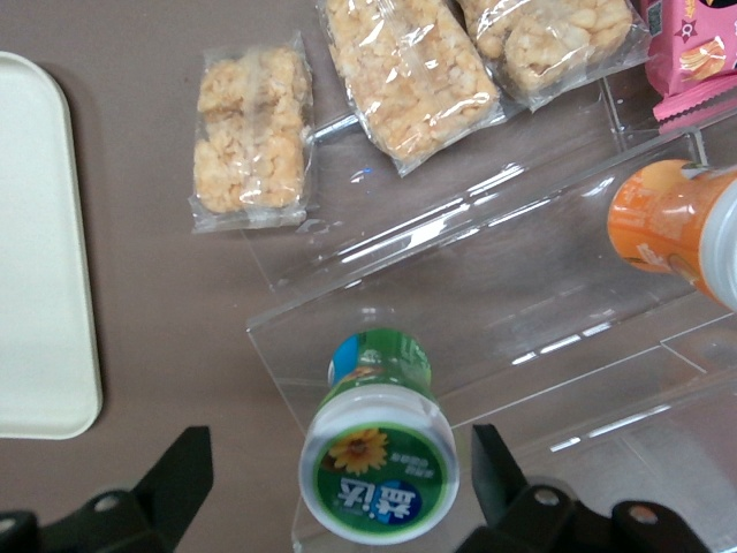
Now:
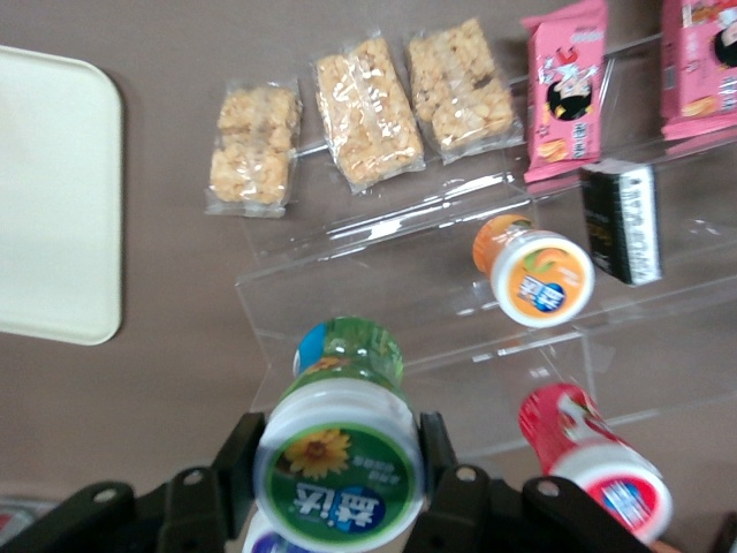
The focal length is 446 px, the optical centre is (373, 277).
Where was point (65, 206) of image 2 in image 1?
[11, 257]
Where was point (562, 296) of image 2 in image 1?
out of view
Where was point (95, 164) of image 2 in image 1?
[43, 193]
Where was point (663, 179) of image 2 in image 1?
out of view
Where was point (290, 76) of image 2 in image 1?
[291, 33]
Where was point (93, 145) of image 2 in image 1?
[39, 169]
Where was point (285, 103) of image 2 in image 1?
[287, 63]
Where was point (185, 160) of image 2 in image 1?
[163, 171]
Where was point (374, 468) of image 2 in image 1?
moved
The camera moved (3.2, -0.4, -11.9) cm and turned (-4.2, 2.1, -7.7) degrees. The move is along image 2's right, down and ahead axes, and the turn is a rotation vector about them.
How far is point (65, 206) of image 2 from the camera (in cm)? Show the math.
Same point in image 1: (11, 257)
Lens distortion: small
Corrected for the turn = (11, 257) rotated by (4.2, -2.1, 7.7) degrees = (-12, 171)
Parallax in x = -12 - 65 = -77 px
Pixels from centre = -12 - 373 = -385 px
Depth = (focal length * move right - pixels from centre * move ahead) / parallax = (446 * 3.2 - (-385) * (-11.9)) / (-77) = (1427.2 - 4581.5) / (-77) = -3154.3 / (-77) = 41.0 cm
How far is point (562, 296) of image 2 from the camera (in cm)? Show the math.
Same point in image 1: out of view, so can't triangulate
Estimated depth ~ 25.4 cm
